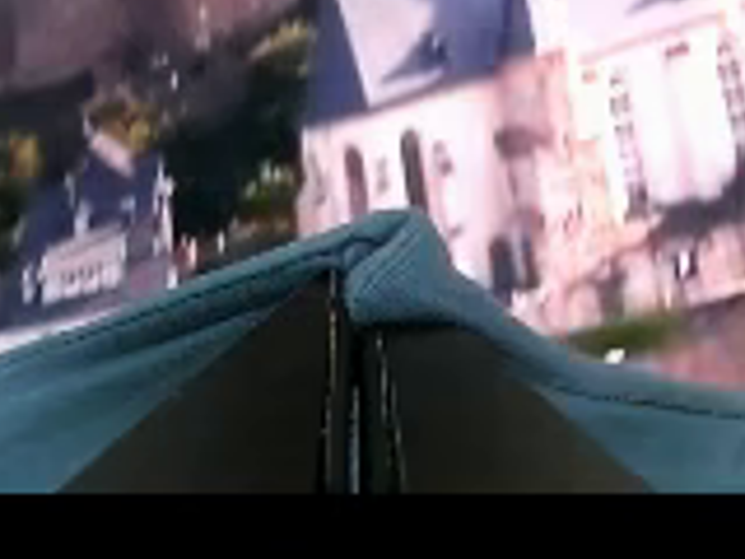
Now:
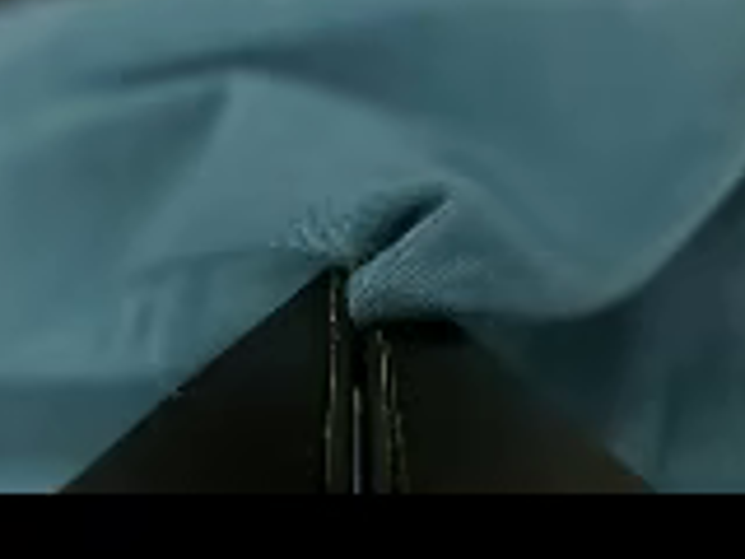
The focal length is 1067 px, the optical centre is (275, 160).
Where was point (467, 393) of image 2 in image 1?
on the gripper
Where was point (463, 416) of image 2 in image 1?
on the gripper
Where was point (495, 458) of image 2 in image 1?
on the gripper
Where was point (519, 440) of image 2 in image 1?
on the gripper
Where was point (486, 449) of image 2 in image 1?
on the gripper
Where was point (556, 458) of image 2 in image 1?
on the gripper
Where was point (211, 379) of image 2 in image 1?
on the gripper
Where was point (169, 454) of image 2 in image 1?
on the gripper
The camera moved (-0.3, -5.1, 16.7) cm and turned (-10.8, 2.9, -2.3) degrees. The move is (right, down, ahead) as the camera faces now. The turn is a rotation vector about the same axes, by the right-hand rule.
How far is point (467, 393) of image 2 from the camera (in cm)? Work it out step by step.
Same point in image 1: it moves with the camera, so can't triangulate
Depth ~ 12.5 cm
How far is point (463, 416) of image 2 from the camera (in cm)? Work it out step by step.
Same point in image 1: it moves with the camera, so can't triangulate
Depth ~ 11.9 cm
